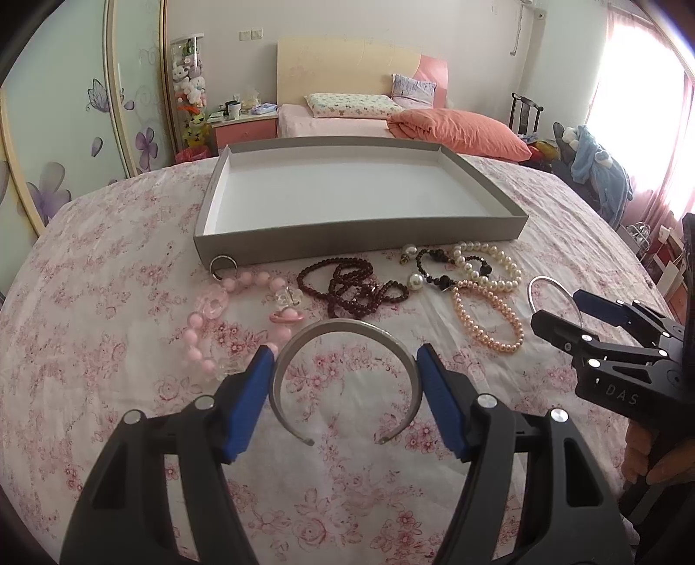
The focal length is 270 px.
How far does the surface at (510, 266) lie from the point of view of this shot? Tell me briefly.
Roughly 8.8 inches from the viewpoint.
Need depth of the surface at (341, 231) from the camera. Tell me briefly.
Roughly 7.7 inches from the viewpoint.
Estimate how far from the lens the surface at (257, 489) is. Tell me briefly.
4.0 inches or so.
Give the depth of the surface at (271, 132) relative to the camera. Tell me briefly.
63.1 inches or so.
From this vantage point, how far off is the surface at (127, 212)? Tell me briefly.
Somewhere near 9.7 inches.
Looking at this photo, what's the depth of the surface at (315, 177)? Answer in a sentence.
Its depth is about 12.0 inches.
